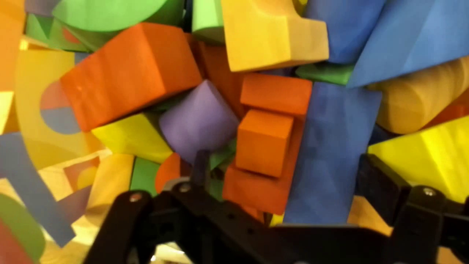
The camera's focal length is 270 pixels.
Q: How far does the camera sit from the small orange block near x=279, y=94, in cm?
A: 14.2 centimetres
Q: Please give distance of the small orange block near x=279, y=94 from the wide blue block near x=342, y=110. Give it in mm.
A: 38 millimetres
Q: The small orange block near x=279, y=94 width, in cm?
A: 1.8 centimetres
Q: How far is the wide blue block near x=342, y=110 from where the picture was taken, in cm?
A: 14.9 centimetres
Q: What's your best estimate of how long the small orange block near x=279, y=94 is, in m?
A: 0.036 metres
